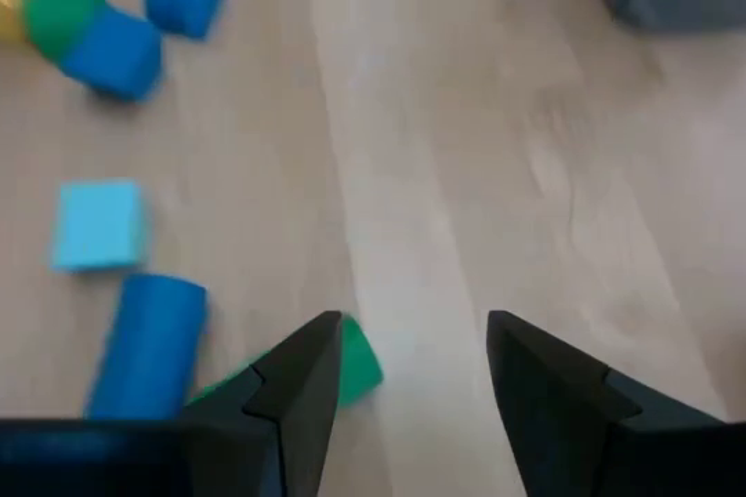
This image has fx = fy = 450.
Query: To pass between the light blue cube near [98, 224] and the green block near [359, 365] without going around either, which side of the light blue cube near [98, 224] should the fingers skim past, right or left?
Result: right
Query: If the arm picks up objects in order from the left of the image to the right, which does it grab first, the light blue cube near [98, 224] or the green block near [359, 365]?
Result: the light blue cube
